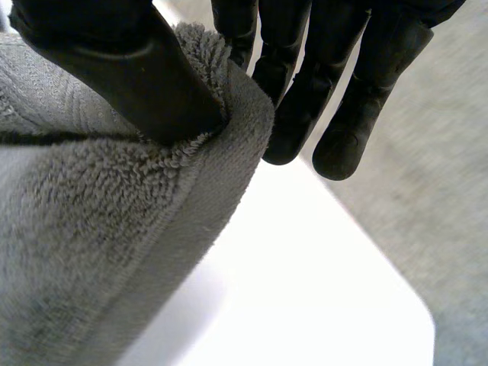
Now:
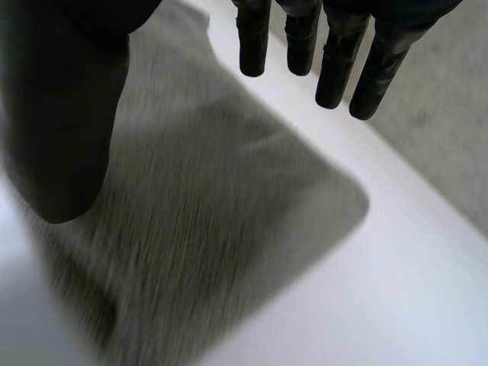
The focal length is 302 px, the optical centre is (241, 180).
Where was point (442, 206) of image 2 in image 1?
[331, 207]
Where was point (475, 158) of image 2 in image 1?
[358, 170]
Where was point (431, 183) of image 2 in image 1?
[329, 188]
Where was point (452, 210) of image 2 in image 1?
[341, 210]
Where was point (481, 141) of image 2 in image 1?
[362, 156]
